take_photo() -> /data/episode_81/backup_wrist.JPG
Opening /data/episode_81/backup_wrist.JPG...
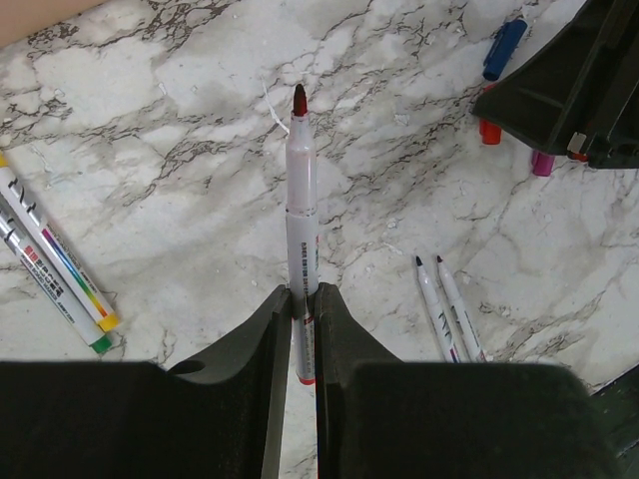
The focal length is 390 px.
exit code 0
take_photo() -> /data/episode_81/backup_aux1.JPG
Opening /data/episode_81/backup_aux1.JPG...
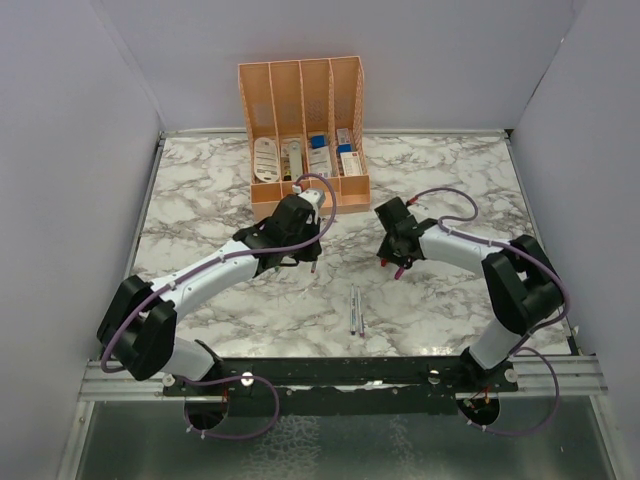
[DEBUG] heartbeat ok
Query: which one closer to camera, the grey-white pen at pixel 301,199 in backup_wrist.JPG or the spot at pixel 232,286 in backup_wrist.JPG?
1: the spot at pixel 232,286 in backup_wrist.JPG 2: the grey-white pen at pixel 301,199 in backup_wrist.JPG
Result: 2
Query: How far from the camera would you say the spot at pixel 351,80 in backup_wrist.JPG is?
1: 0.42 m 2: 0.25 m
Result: 2
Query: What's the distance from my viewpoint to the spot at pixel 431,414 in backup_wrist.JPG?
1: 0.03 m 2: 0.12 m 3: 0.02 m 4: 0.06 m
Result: 1
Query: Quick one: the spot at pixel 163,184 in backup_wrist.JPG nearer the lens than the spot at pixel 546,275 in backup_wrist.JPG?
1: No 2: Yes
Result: 2
